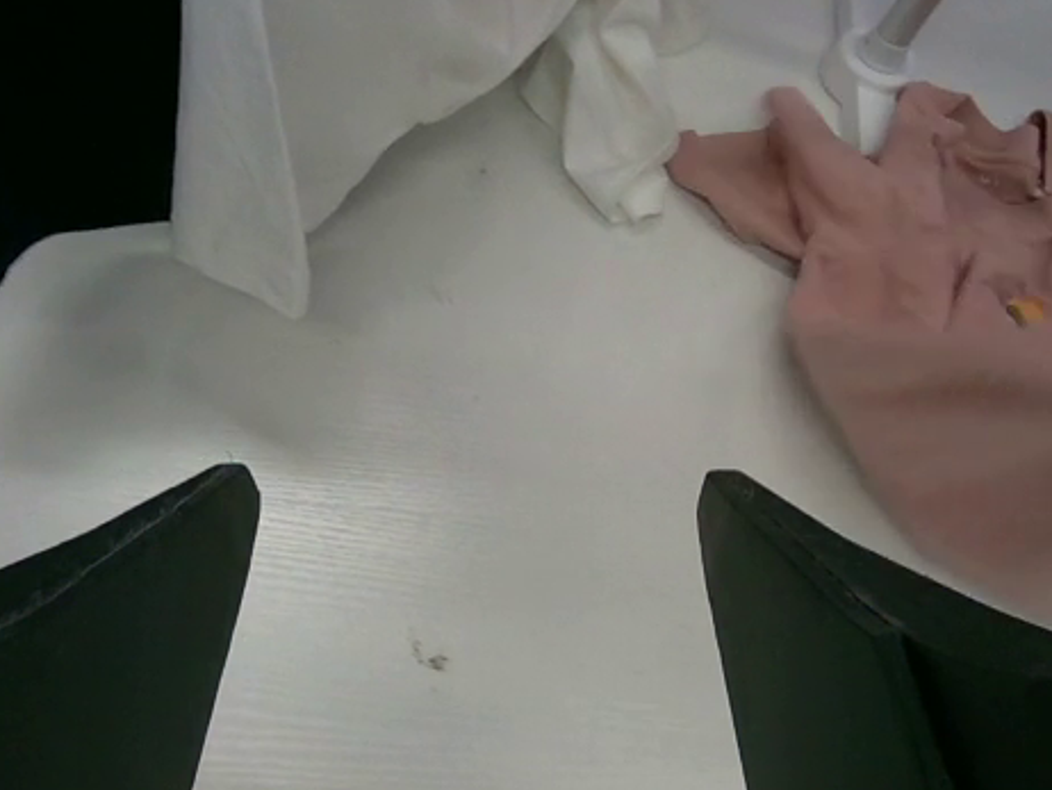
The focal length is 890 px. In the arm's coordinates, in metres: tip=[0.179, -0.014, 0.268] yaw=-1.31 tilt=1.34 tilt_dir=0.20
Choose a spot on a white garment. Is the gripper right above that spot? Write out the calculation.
White garment: at (335, 39)
Going straight down, the gripper lands at: (357, 686)
Gap right in the picture ~ -0.035 m
Gap up in the picture ~ 0.199 m
Picture right, in the arm's axes = (cos(yaw), sin(yaw)) = (cos(-1.31), sin(-1.31)) = (0.258, -0.966)
Picture up, in the arm's axes = (-sin(yaw), cos(yaw)) = (0.966, 0.258)
Move = gap right * picture right + gap up * picture up = -0.035 * (0.258, -0.966) + 0.199 * (0.966, 0.258) = (0.183, 0.085) m
Goal = tip + move = (0.179, -0.014) + (0.183, 0.085) = (0.362, 0.071) m
Length of the move = sqrt(0.183**2 + 0.085**2) = 0.202 m
Lined up (within 0.02 m)? 0.202 >= 0.02, so no
